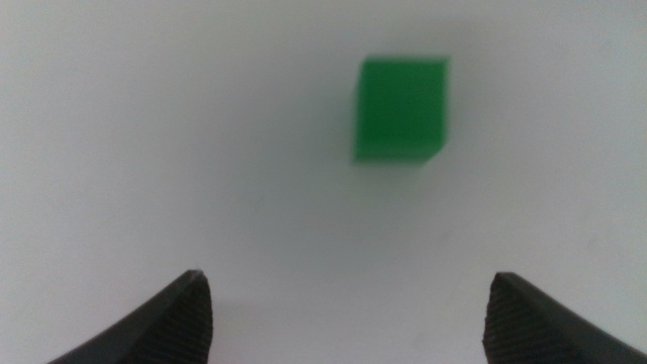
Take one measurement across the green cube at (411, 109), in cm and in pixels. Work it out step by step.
Real size ≈ 4.6 cm
Opposite edges: (357, 108), (445, 110)
Size in the image = √((445 − 357)² + (110 − 108)²) = 88 px
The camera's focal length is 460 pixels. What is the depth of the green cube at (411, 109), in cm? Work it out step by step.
Distance = focal length × real size ÷ size in the image = 460 × 4.6 ÷ 88 = 24.0 cm
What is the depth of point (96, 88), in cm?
30.6
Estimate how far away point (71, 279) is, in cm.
29.2
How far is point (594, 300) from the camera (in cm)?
29.0
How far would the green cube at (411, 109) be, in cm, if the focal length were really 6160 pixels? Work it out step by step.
Distance = focal length × real size ÷ size in the image = 6160 × 4.6 ÷ 88 = 322.0 cm
